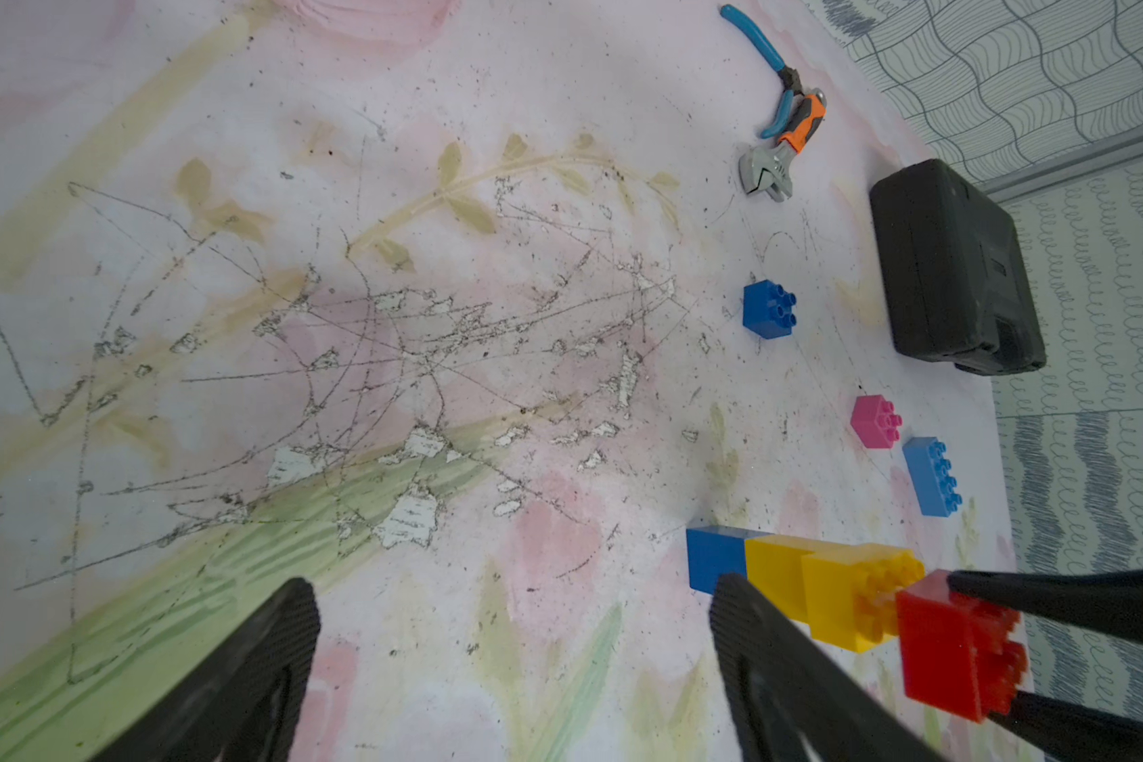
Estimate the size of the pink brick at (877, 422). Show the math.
Real span ≈ 4.4 cm
Edges: (850, 422), (901, 422)
Span in pixels = 901 − 850 = 51 px
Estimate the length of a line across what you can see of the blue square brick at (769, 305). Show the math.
Real span ≈ 4.1 cm
Edges: (769, 280), (769, 338)
Span in pixels = 338 − 280 = 58 px
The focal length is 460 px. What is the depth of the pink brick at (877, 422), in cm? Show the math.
Distance = focal length × real span / span in pixels = 460 × 4.4 / 51 = 39.7 cm
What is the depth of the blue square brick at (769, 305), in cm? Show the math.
Distance = focal length × real span / span in pixels = 460 × 4.1 / 58 = 32.5 cm
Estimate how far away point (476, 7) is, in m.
0.268
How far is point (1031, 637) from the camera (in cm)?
57.4
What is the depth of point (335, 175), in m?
0.207
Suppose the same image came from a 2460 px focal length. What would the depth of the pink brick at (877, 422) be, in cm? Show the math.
Distance = focal length × real span / span in pixels = 2460 × 4.4 / 51 = 212.2 cm
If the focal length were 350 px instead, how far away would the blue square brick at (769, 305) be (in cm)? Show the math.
Distance = focal length × real span / span in pixels = 350 × 4.1 / 58 = 24.7 cm
